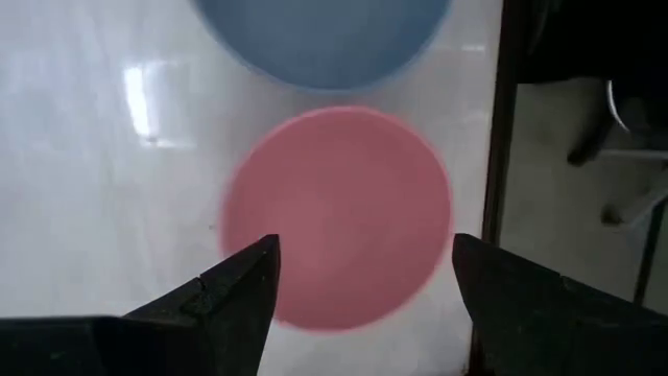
How big is the gap between the gripper tips and the pink bowl at (336, 213)? Measure in inches.
=> Around 6.4 inches
